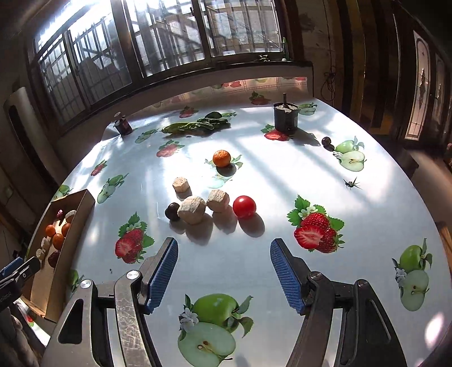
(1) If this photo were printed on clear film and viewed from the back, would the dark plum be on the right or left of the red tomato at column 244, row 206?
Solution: Right.
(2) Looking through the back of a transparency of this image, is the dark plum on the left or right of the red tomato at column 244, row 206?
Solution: Right.
